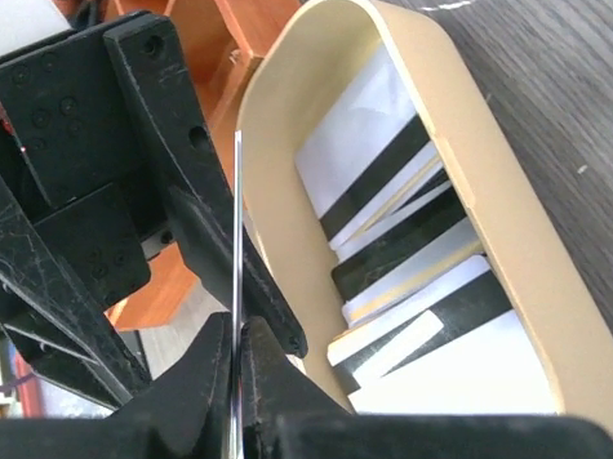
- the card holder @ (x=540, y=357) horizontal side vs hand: right
